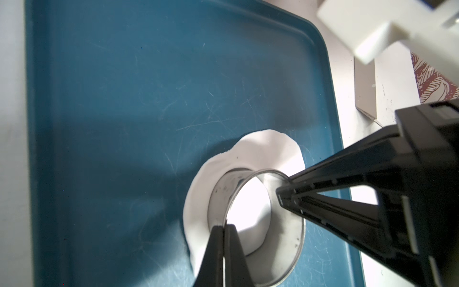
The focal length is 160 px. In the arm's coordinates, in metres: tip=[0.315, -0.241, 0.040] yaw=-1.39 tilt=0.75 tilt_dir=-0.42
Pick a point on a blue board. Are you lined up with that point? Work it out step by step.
Blue board: at (155, 79)
Where the gripper would land if lowered vertically: (215, 222)
Gap right in the image ~ -0.040 m
Gap up in the image ~ 0.092 m
Image right, in the arm's axes = (cos(yaw), sin(yaw)) = (cos(-1.39), sin(-1.39)) = (0.180, -0.984)
Image up, in the arm's axes = (-sin(yaw), cos(yaw)) = (0.984, 0.180)
Move = gap right * image right + gap up * image up = -0.040 * (0.180, -0.984) + 0.092 * (0.984, 0.180) = (0.083, 0.056) m
Target = tip + move = (0.315, -0.241) + (0.083, 0.056) = (0.398, -0.185) m
Length of the move = sqrt(0.083**2 + 0.056**2) = 0.100 m
Lined up (within 0.02 m)? 0.100 >= 0.02, so no
